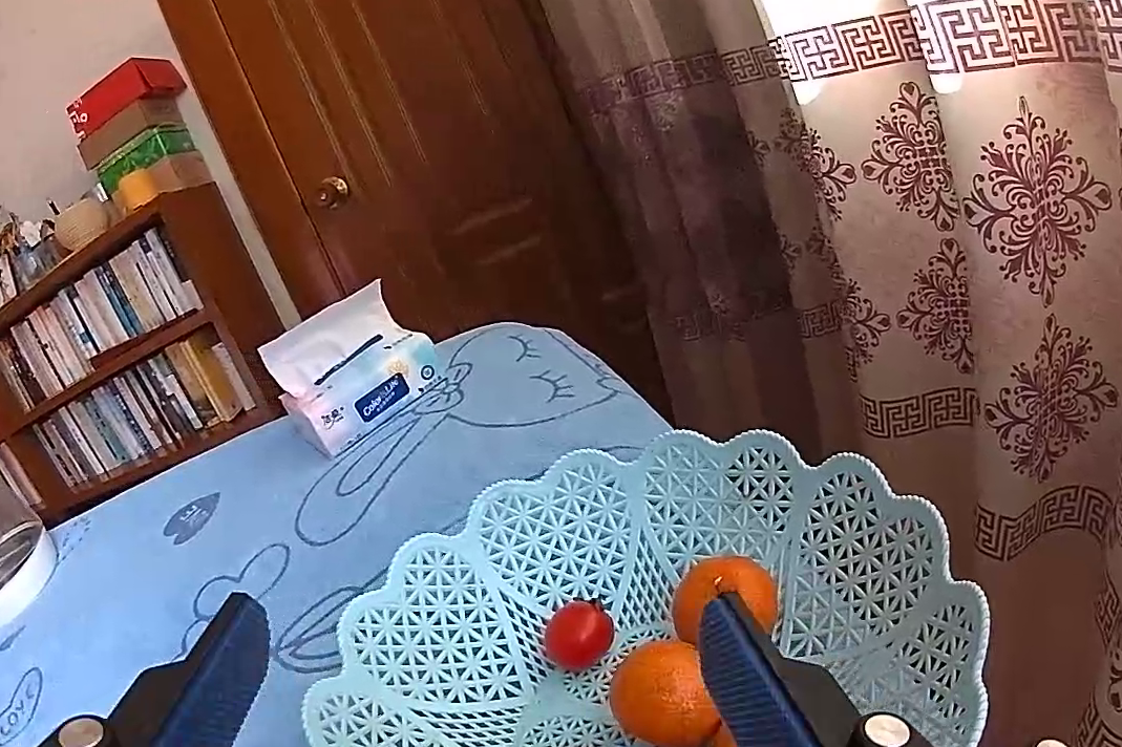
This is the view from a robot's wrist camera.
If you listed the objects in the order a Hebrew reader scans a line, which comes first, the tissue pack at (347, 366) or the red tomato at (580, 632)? the red tomato
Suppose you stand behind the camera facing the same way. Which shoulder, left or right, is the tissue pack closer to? left
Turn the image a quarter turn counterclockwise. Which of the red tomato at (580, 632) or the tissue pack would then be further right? the red tomato
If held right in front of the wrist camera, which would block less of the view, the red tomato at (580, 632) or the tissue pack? the red tomato
